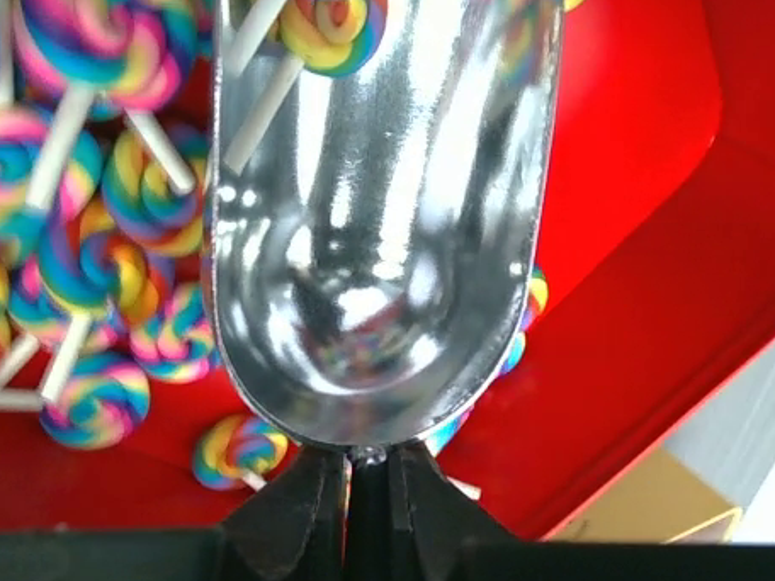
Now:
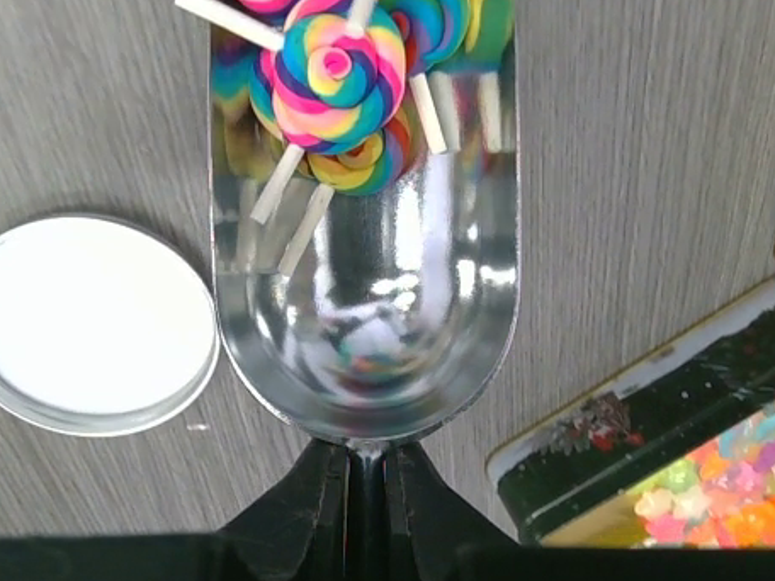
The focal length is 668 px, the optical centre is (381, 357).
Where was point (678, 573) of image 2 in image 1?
on the gripper
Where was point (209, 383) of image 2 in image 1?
out of view
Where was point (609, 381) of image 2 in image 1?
out of view
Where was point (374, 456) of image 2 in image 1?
moved
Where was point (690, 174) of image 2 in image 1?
out of view
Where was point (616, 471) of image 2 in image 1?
out of view
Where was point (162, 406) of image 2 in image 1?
out of view
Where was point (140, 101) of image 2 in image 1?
out of view
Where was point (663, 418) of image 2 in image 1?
out of view
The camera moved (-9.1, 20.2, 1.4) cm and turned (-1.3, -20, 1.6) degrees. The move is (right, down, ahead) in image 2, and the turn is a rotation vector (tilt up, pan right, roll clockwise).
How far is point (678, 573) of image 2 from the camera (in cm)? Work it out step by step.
Same point in image 1: it moves with the camera, so can't triangulate
Depth by eye ~ 3.4 cm
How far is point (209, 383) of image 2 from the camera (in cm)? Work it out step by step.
Same point in image 1: out of view, so can't triangulate
Depth by eye ~ 26.0 cm
